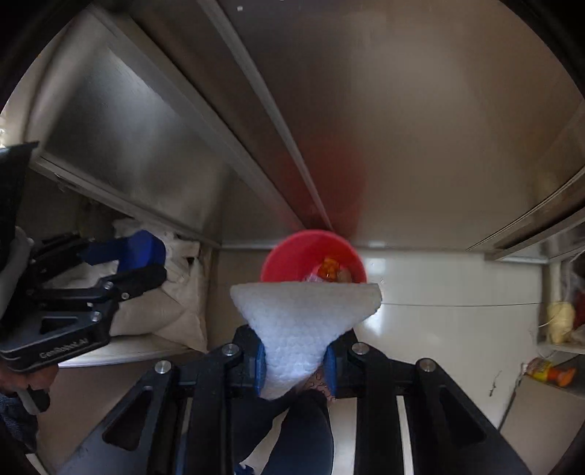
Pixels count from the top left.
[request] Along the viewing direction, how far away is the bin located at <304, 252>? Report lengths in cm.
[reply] 49.5 centimeters
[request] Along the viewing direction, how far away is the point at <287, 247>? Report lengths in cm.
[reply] 44.7 centimeters
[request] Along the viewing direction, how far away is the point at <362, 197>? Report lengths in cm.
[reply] 28.6 centimeters
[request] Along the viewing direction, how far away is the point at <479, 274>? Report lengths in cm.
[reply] 51.0 centimeters
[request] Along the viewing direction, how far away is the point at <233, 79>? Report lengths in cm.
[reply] 11.1 centimeters
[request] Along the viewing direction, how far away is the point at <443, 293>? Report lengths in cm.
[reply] 53.3 centimeters
